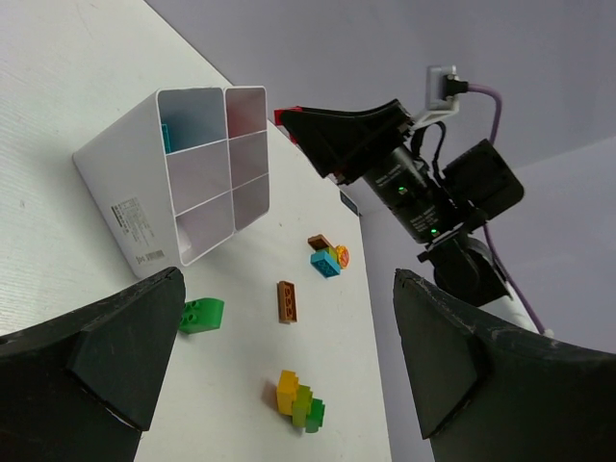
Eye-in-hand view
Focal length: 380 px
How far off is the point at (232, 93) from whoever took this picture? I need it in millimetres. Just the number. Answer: 413
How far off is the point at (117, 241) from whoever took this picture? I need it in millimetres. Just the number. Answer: 379
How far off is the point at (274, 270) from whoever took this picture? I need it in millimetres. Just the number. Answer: 617
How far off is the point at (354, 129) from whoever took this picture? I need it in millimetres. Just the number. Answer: 358
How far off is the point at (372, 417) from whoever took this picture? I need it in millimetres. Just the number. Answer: 777
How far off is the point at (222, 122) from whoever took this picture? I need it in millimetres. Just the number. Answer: 390
